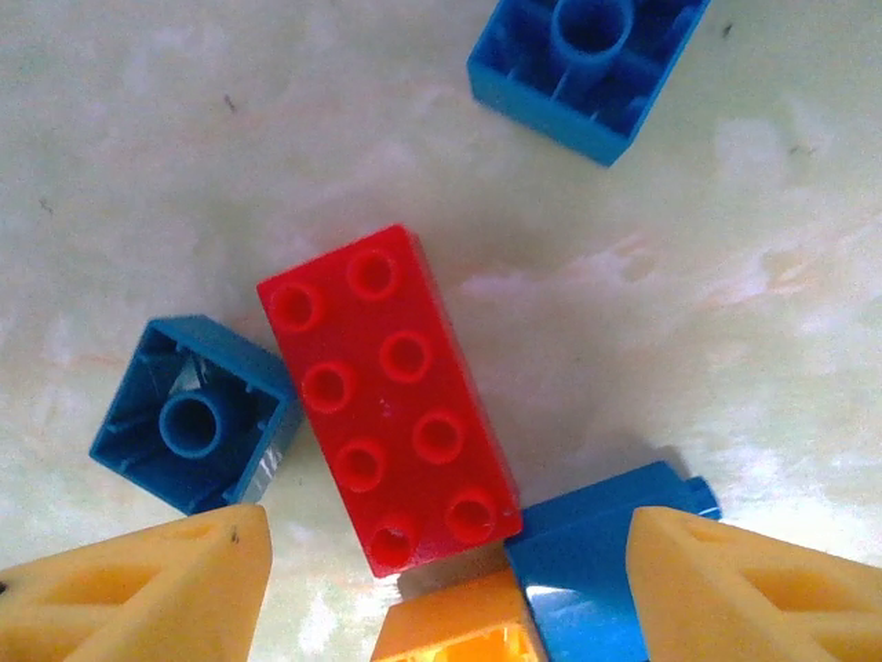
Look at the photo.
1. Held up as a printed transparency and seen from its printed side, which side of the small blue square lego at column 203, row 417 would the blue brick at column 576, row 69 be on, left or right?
right
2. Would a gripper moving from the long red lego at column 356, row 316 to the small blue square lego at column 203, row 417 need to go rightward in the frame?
no
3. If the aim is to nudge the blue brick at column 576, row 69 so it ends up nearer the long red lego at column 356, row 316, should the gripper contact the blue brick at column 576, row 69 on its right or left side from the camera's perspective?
right
